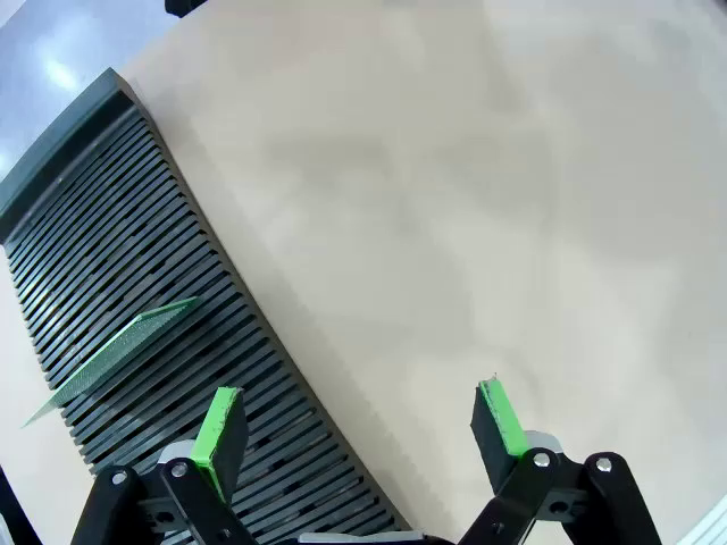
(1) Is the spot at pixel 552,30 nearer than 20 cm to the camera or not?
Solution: no
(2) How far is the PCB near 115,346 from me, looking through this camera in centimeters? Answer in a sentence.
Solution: The PCB near 115,346 has a depth from the camera of 20.0 cm.
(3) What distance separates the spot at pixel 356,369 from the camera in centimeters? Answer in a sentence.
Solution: From the lens, the spot at pixel 356,369 is about 23.8 cm away.
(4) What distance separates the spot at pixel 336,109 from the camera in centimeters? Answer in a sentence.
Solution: The spot at pixel 336,109 lies at roughly 26.0 cm from the camera.
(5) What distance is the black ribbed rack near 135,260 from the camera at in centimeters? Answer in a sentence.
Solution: From where the picture was taken, the black ribbed rack near 135,260 is about 24.1 cm away.
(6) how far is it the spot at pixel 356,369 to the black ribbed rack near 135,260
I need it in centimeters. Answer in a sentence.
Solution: The black ribbed rack near 135,260 lies at a distance from the spot at pixel 356,369 of about 15.8 cm.
